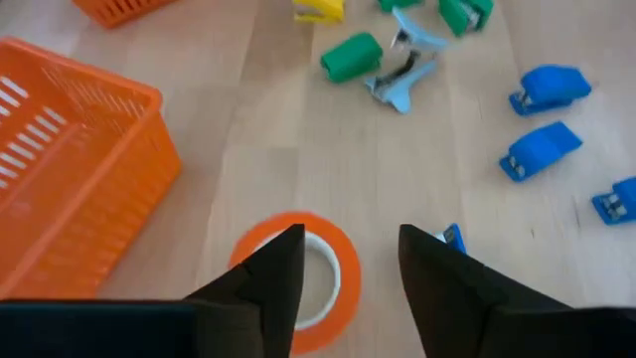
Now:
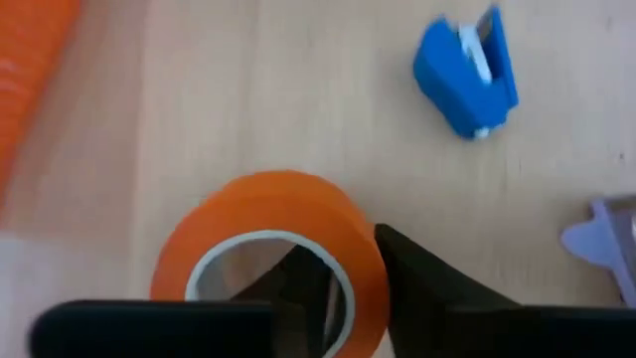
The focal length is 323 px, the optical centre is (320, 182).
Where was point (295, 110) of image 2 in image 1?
[317, 283]
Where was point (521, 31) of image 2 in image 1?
[476, 234]
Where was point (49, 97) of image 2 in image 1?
[127, 260]
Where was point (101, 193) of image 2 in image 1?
hidden
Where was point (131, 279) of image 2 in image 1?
out of view
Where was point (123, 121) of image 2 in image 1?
[183, 283]
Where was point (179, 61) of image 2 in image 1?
[232, 239]
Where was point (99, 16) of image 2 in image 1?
[178, 202]
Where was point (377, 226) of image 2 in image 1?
on the gripper
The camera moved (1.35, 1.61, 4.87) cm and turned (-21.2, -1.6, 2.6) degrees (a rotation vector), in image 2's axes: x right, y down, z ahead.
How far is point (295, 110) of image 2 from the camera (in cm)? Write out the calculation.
In image 1: (317, 283)
Lens distortion: small
With the camera's turn undone = (317, 283) rotated by (21.2, 1.6, -2.6) degrees = (328, 160)
Disparity in y = 160 - 110 = 50 px
Pixels from centre = 160 - 182 = -22 px
Depth = (focal length * move down - pixels from centre * move ahead) / disparity = (323 * 1.61 - (-22) * 4.87) / 50 = (520.03 - (-107.14)) / 50 = 627.17 / 50 = 12.5 cm
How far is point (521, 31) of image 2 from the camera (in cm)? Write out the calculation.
In image 1: (476, 234)
Lens distortion: small
With the camera's turn undone = (476, 234) rotated by (21.2, 1.6, -2.6) degrees = (489, 105)
Disparity in y = 105 - 31 = 74 px
Pixels from centre = 105 - 182 = -77 px
Depth = (focal length * move down - pixels from centre * move ahead) / disparity = (323 * 1.61 - (-77) * 4.87) / 74 = (520.03 - (-374.99)) / 74 = 895.02 / 74 = 12.1 cm
